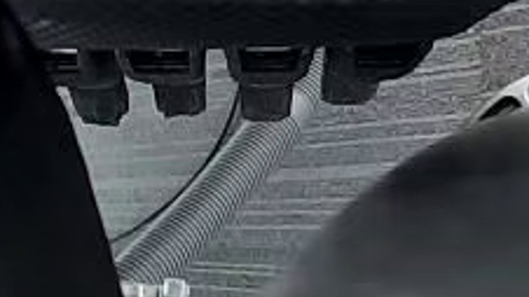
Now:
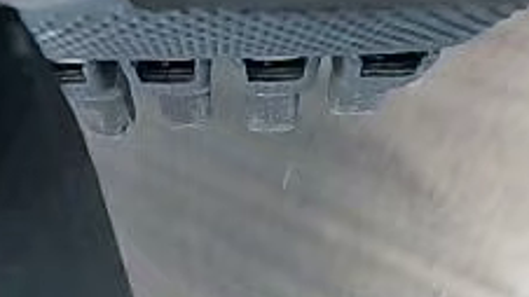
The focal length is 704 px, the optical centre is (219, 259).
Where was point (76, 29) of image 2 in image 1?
on the gripper
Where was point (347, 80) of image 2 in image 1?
on the gripper
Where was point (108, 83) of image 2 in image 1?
on the gripper
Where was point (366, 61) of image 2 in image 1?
on the gripper
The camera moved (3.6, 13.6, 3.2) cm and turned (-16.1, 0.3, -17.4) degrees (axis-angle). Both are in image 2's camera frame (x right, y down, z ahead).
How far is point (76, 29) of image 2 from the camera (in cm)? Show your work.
In image 1: it moves with the camera, so can't triangulate
Depth ≈ 8.0 cm
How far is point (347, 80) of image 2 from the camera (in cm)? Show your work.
In image 1: it moves with the camera, so can't triangulate
Depth ≈ 11.5 cm
